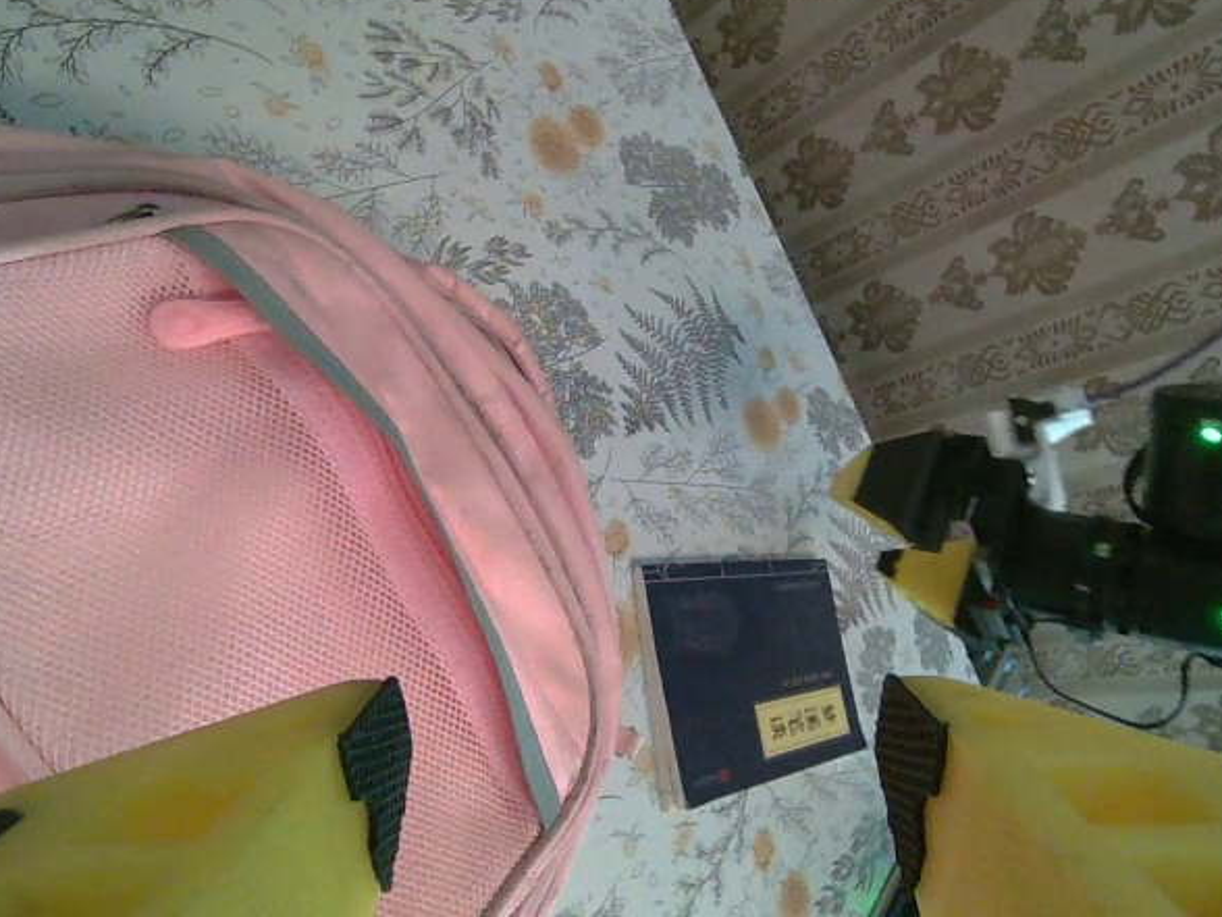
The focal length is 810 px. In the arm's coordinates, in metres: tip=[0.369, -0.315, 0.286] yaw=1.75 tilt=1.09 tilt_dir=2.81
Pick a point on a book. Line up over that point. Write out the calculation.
Book: at (749, 689)
Going straight down, the gripper lands at: (112, 772)
Gap right in the image: about 0.328 m
Gap up in the image: about 0.049 m
Image right, in the arm's axes = (cos(yaw), sin(yaw)) = (cos(1.75), sin(1.75)) = (-0.178, 0.984)
Image up, in the arm's axes = (-sin(yaw), cos(yaw)) = (-0.984, -0.178)
Move = gap right * image right + gap up * image up = 0.328 * (-0.178, 0.984) + 0.049 * (-0.984, -0.178) = (-0.107, 0.314) m
Goal = tip + move = (0.369, -0.315) + (-0.107, 0.314) = (0.262, -0.001) m
Length of the move = sqrt((-0.107)^2 + 0.314^2) = 0.332 m
Lined up to begin with (within 0.02 m)? 0.332 >= 0.02, so no
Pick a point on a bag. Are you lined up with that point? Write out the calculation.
Bag: at (269, 468)
Going straight down, the gripper lands at: (112, 772)
Gap right in the image: about -0.003 m
Gap up in the image: about 0.073 m
Image right, in the arm's axes = (cos(yaw), sin(yaw)) = (cos(1.75), sin(1.75)) = (-0.178, 0.984)
Image up, in the arm's axes = (-sin(yaw), cos(yaw)) = (-0.984, -0.178)
Move = gap right * image right + gap up * image up = -0.003 * (-0.178, 0.984) + 0.073 * (-0.984, -0.178) = (-0.071, -0.016) m
Goal = tip + move = (0.369, -0.315) + (-0.071, -0.016) = (0.298, -0.331) m
Length of the move = sqrt((-0.071)^2 + (-0.016)^2) = 0.073 m
Lined up (within 0.02 m)? 0.073 >= 0.02, so no
